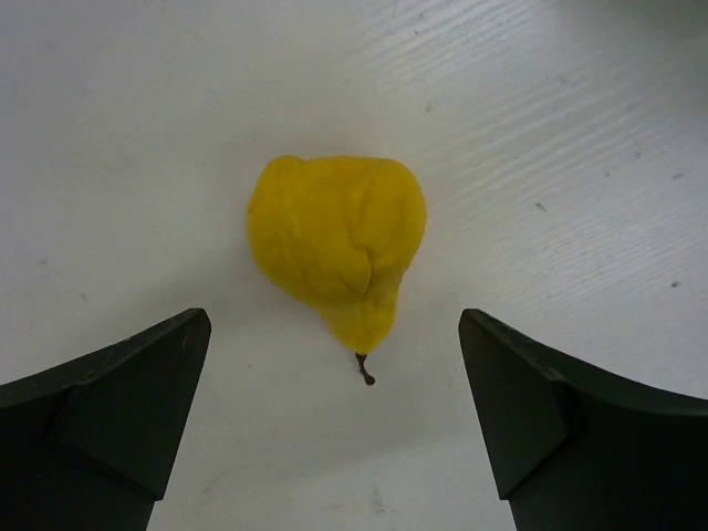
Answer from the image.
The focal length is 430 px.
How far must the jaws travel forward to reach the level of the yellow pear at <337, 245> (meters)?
0.010
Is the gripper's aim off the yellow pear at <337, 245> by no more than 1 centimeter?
nope
